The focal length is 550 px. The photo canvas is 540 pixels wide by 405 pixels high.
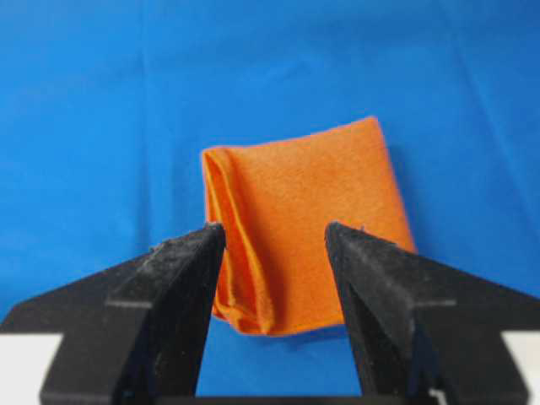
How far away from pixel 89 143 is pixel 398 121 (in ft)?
0.844

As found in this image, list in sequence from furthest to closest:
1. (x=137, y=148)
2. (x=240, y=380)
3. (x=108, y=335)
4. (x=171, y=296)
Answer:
(x=137, y=148), (x=240, y=380), (x=171, y=296), (x=108, y=335)

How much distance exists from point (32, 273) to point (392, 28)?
0.373 metres

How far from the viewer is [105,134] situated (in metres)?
0.464

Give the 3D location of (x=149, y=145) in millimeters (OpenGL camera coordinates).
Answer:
(-97, 54, -454)

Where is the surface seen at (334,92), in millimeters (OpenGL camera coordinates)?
(58, 101, -470)

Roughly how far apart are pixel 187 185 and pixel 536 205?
0.259m

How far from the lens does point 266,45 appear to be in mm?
508

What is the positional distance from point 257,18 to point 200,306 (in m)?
0.440

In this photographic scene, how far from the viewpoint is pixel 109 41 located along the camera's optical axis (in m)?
0.528

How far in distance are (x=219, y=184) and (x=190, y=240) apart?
0.267 m

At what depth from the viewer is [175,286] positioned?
4.44 inches

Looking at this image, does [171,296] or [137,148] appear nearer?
[171,296]

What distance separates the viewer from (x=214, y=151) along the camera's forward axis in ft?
1.360

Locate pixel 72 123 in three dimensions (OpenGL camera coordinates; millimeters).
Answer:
(-167, 75, -474)

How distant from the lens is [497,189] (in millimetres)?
405

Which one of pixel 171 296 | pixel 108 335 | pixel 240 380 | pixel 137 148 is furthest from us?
pixel 137 148

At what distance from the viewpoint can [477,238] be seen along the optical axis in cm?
38.5

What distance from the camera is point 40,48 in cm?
53.1

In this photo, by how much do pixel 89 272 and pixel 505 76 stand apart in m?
0.372

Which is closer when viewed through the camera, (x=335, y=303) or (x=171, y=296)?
(x=171, y=296)

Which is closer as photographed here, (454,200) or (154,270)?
(154,270)

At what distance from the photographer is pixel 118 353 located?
81 millimetres
